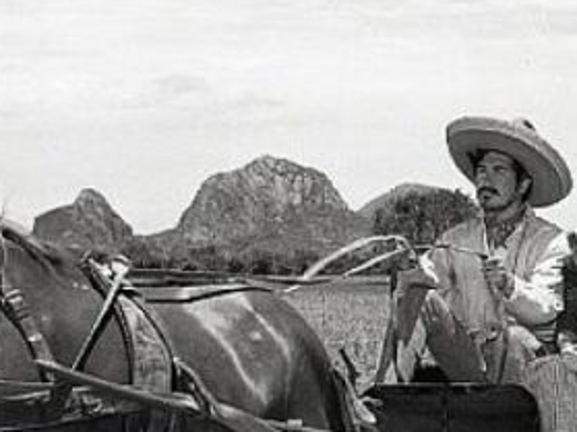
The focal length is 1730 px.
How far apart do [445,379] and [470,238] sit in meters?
0.64

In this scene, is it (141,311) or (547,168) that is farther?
(547,168)

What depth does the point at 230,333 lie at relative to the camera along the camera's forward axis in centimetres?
651

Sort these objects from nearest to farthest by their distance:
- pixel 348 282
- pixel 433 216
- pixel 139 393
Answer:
pixel 139 393 → pixel 348 282 → pixel 433 216

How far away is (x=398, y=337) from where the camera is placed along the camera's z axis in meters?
7.12

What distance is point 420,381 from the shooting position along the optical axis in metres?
7.62

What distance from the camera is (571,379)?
688 centimetres

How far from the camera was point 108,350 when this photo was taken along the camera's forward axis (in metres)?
5.81

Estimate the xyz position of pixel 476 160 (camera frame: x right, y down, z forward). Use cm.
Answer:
(85, -25, 786)

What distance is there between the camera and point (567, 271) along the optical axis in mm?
7782

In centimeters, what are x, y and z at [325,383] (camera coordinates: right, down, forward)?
(15, 68, 699)

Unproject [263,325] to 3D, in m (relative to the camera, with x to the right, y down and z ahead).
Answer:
(-0.10, 0.42, 6.69)

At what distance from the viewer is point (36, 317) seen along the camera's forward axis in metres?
5.69

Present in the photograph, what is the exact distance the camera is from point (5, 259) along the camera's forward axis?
570cm

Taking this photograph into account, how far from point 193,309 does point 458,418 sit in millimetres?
1282

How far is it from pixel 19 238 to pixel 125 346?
51 cm

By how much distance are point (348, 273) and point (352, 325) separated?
27.1 meters

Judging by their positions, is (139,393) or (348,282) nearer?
(139,393)

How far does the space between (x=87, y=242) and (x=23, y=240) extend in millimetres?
807

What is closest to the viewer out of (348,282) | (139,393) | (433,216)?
(139,393)

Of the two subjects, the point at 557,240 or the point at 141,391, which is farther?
the point at 557,240

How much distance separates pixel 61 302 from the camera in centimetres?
579

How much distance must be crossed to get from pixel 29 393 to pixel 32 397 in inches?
0.6
